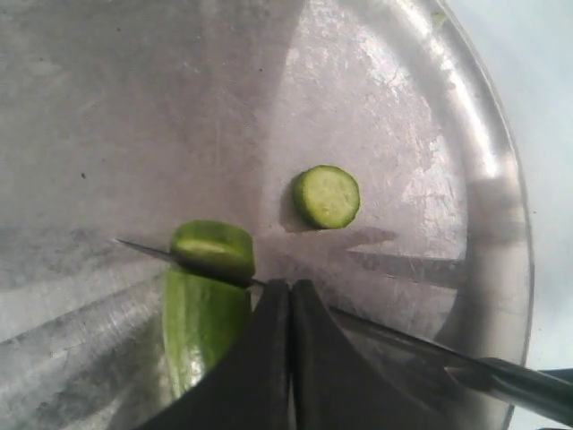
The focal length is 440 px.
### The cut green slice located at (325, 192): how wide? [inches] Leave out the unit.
0.8

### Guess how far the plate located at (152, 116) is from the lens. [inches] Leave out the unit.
4.9

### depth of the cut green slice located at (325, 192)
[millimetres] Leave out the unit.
134

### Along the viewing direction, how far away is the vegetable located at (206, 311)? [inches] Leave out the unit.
4.2

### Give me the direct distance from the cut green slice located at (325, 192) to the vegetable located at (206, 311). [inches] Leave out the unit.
2.0

